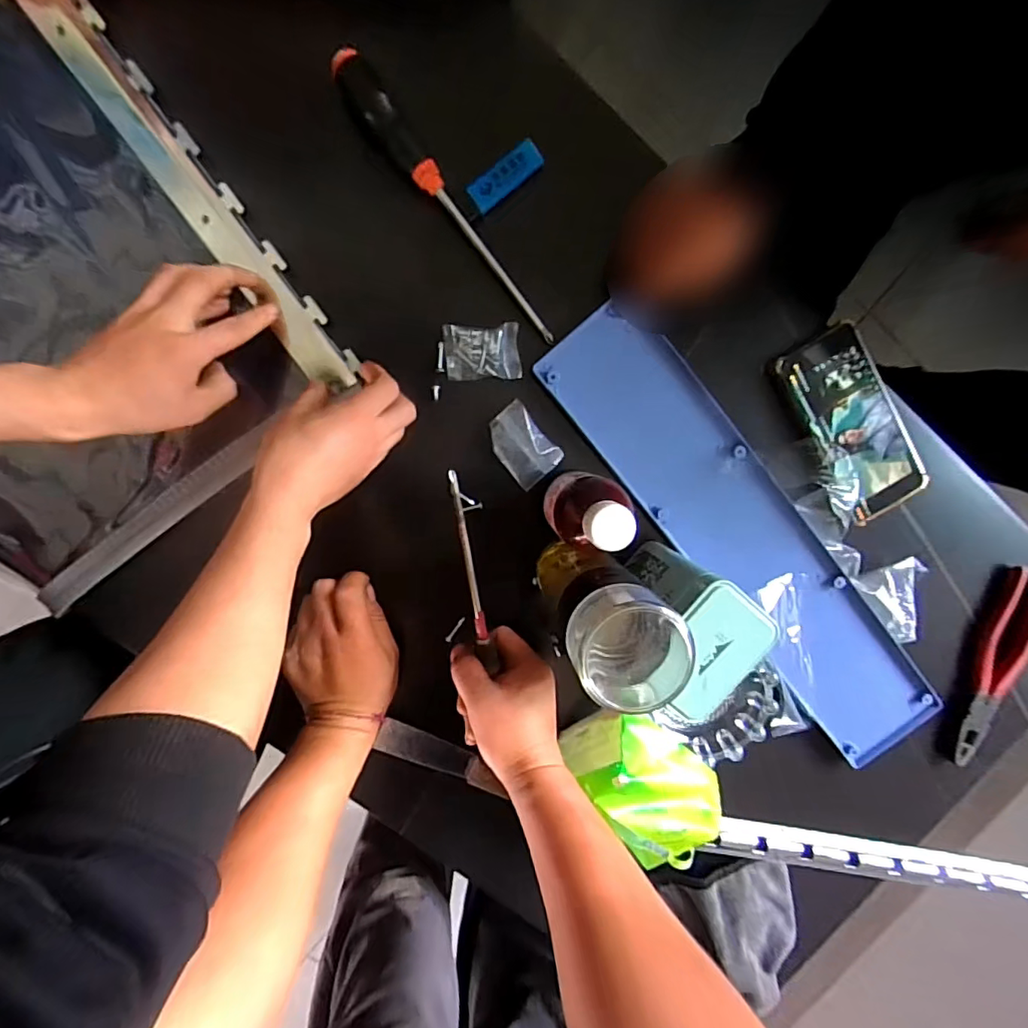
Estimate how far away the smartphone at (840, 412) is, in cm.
46.3
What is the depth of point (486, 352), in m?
0.426
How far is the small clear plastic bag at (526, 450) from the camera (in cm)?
44.9
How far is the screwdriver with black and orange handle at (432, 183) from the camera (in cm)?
40.5
